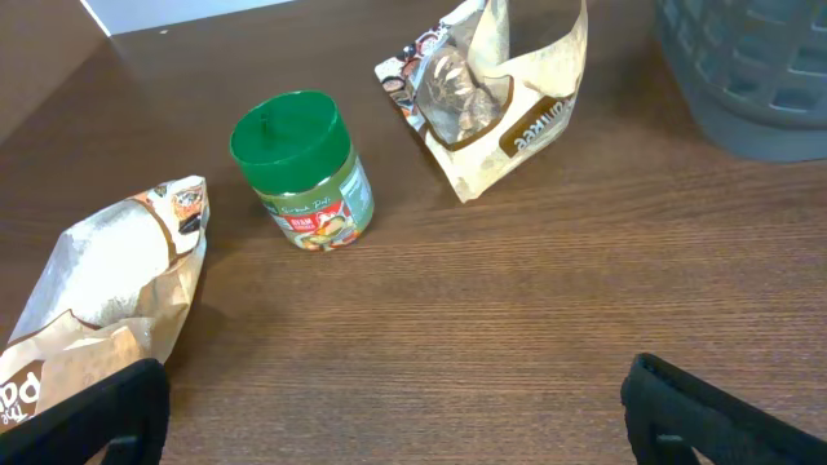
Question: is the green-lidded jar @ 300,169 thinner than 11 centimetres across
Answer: Yes.

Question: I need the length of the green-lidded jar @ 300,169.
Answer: Approx. 10.0 centimetres.

